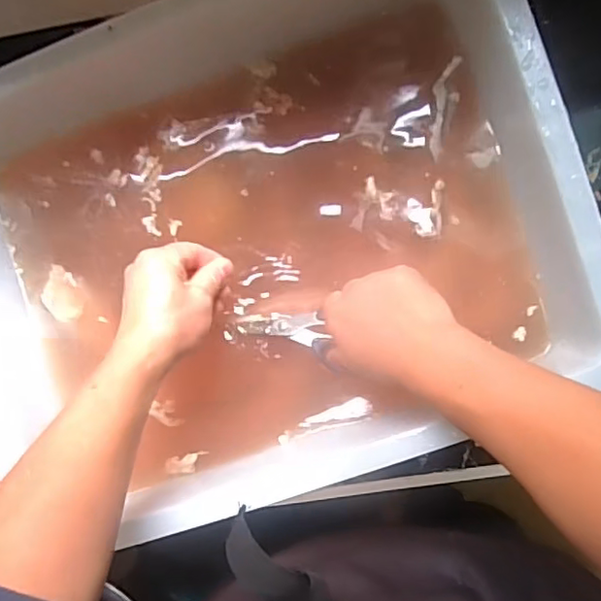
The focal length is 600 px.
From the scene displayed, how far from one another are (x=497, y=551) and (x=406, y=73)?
396mm

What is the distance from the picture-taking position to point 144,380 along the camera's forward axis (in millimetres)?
427

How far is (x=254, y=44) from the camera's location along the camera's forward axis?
536 mm

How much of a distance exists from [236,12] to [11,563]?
17.12 inches

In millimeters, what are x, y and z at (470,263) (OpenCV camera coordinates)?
(149, -31, 533)

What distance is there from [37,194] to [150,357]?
0.227 metres

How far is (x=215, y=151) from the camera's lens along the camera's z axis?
1.797 ft

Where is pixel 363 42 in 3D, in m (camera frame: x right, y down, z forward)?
(0.053, -0.212, 0.533)

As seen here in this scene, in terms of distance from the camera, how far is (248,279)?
551 mm

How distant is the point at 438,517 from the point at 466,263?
220 mm

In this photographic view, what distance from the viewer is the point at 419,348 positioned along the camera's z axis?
0.414 metres

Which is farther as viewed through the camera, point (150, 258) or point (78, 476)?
point (150, 258)

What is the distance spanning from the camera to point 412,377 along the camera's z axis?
16.14 inches

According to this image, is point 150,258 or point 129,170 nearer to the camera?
point 150,258

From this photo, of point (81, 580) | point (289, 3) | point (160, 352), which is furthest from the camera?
point (289, 3)

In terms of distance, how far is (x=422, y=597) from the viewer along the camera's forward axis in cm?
37.5

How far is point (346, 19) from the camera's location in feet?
1.733

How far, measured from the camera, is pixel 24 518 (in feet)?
1.110

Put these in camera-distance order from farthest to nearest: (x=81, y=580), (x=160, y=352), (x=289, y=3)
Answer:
1. (x=289, y=3)
2. (x=160, y=352)
3. (x=81, y=580)

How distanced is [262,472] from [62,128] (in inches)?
13.36

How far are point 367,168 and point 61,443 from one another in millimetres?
335

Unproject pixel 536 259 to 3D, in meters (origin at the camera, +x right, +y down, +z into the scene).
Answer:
(0.199, -0.033, 0.511)

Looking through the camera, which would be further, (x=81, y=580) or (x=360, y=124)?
(x=360, y=124)
